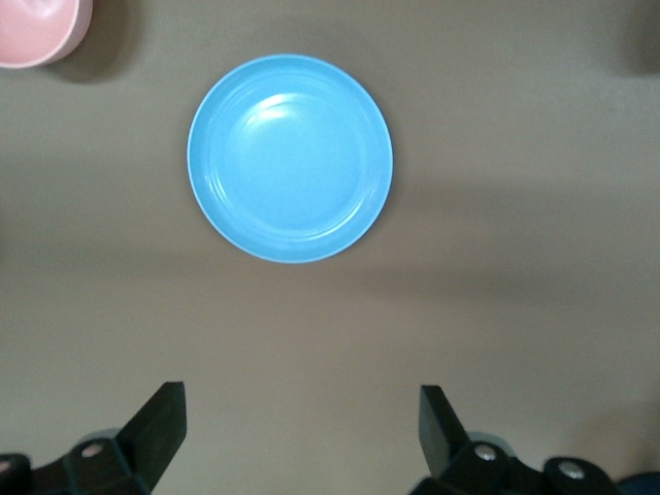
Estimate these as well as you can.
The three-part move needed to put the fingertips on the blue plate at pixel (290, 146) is 1.1 in left, 5.3 in up and 9.9 in forward.
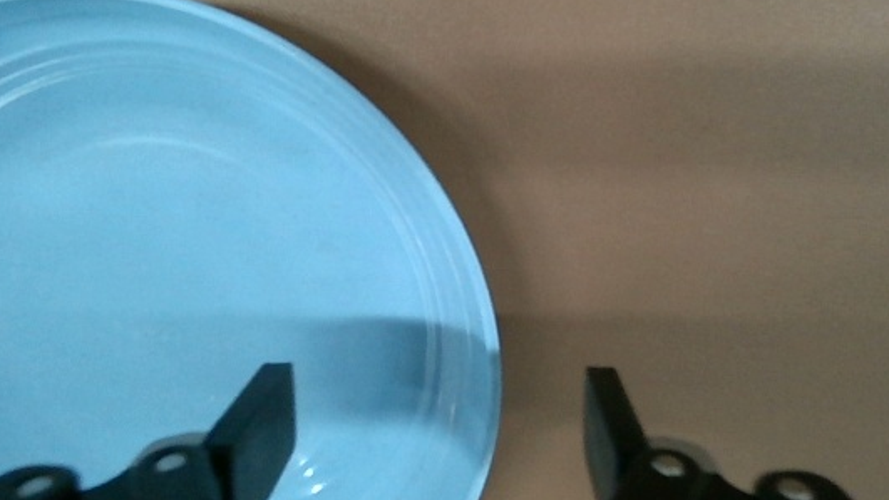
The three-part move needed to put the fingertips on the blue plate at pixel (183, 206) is 2.8 in left, 1.8 in up and 0.7 in forward.
